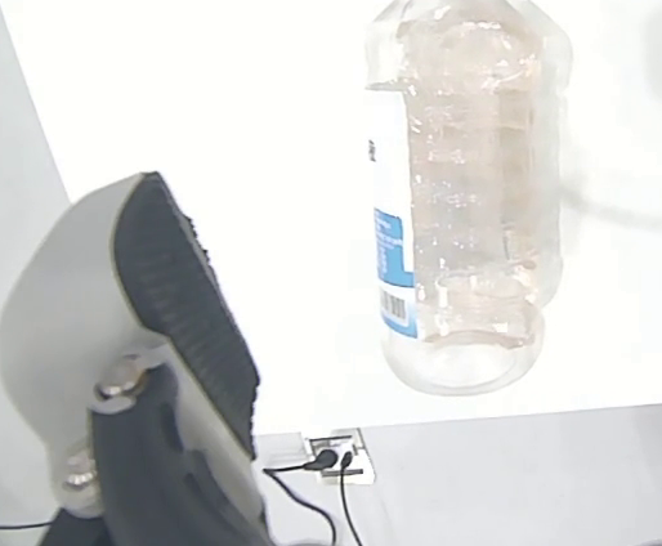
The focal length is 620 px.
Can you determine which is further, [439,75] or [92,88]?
[92,88]

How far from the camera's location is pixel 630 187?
0.783 ft

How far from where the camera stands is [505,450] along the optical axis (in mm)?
1007

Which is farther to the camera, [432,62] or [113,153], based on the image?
[113,153]

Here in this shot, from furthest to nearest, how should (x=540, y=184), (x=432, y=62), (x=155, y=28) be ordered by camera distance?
(x=155, y=28) → (x=540, y=184) → (x=432, y=62)

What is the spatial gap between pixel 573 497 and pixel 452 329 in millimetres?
900

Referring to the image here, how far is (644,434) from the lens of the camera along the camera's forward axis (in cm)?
89.5

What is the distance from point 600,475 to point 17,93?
3.817ft

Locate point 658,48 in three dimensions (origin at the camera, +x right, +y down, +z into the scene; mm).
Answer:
(126, -88, 214)

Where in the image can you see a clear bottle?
(466, 205)

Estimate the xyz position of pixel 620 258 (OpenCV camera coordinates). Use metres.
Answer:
(0.124, -0.005, 0.252)

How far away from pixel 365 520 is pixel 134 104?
1013 millimetres

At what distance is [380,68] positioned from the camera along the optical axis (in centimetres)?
22.3

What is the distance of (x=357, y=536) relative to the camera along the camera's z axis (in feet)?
3.932

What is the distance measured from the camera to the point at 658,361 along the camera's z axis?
261 mm

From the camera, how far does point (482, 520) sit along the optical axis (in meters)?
1.075

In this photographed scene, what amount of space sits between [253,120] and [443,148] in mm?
121

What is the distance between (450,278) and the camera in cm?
22.8
